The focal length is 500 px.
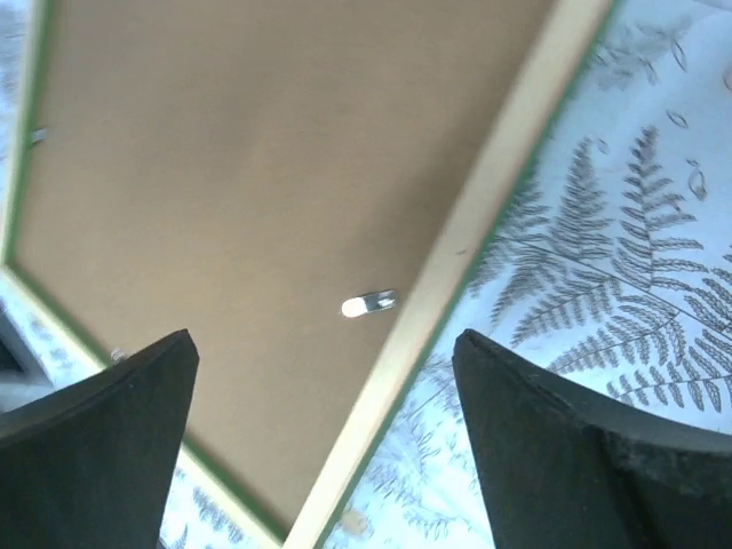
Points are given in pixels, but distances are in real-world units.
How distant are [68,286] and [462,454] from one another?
291 mm

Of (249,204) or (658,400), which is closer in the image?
(658,400)

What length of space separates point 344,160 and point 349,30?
0.055 m

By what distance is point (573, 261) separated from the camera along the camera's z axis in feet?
0.635

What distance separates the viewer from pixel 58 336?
0.338m

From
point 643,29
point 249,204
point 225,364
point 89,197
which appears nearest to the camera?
point 643,29

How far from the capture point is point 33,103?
0.328 m

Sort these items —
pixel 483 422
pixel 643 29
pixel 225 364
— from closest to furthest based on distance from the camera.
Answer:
pixel 483 422
pixel 643 29
pixel 225 364

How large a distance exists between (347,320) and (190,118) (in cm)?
14.0

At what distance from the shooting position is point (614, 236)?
0.610 feet

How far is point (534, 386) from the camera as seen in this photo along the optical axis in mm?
98

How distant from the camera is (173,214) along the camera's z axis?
0.276 m

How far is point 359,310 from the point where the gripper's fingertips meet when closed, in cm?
7.8

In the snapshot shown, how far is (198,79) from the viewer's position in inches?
10.04

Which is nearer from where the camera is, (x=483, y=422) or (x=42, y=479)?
(x=42, y=479)

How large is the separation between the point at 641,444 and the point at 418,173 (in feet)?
0.503

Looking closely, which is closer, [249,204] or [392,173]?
[392,173]

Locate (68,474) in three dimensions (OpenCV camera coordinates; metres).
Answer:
(-0.047, 0.032, 0.074)

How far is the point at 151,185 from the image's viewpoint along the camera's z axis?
0.283m

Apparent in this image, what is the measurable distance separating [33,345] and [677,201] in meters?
0.452

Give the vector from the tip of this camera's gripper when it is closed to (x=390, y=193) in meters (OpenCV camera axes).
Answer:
(0.023, -0.054, 0.064)

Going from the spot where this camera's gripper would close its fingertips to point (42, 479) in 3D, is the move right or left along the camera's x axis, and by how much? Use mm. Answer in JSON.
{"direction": "left", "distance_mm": 34}

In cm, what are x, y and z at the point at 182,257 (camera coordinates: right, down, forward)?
(-10.6, -1.0, 27.7)

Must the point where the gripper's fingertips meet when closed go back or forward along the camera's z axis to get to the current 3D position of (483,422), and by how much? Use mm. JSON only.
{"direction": "back", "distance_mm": 25}

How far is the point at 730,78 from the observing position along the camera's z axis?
0.166 m

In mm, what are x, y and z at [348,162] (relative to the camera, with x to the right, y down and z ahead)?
(-8, -49, 220)
